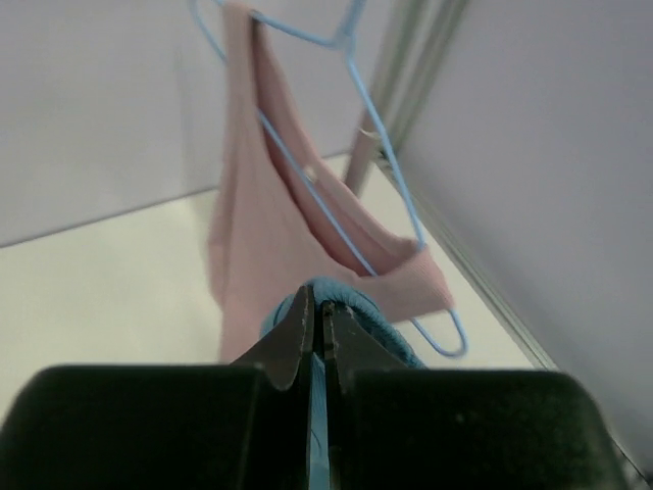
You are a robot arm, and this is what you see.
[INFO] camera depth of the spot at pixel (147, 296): 0.570 m
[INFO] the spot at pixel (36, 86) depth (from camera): 0.423 m
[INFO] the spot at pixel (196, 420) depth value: 0.037 m
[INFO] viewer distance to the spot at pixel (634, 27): 0.454 m
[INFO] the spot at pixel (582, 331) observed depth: 0.631 m
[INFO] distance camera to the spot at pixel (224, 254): 0.552 m
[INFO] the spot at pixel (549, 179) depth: 0.596 m
